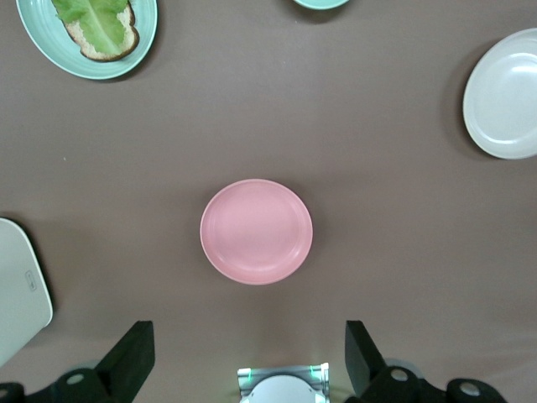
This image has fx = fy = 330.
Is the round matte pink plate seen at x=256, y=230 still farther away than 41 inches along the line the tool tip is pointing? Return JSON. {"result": false}
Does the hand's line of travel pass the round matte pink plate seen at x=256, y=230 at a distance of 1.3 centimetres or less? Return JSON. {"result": false}
